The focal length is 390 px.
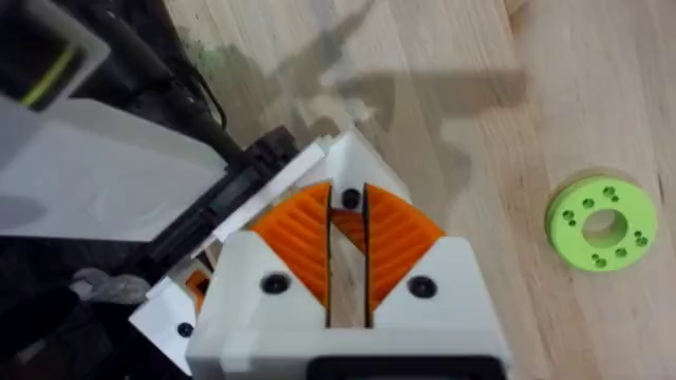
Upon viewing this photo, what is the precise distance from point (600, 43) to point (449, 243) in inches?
12.00

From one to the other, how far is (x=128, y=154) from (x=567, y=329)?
433 mm

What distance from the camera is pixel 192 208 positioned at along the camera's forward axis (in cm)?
21.1

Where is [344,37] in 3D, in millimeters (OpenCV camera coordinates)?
(2, -137, 358)

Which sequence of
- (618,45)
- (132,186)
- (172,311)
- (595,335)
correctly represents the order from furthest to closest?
(595,335) → (618,45) → (172,311) → (132,186)

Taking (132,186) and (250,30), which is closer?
(132,186)

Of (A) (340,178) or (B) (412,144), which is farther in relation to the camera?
(B) (412,144)

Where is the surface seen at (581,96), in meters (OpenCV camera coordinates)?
(0.213, -0.078, 0.343)

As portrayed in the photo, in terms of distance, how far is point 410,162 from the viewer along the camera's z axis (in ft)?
1.24

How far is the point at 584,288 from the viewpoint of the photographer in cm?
38.7

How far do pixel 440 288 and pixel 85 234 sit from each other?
167mm

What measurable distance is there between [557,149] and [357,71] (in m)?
0.20

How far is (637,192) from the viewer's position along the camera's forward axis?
0.34 metres

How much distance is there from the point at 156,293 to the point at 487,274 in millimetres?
310

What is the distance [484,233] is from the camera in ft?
1.27

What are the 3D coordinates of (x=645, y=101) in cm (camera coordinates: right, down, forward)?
(26.6, -7.3, 33.8)

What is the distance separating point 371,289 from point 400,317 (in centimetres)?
1.4

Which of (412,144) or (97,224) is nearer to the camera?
(97,224)

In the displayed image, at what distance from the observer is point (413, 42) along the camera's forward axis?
1.151ft

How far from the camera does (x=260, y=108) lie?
386mm

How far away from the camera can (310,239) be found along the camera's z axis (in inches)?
5.48

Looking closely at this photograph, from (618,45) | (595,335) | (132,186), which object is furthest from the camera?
(595,335)

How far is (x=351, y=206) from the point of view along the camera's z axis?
19.2cm
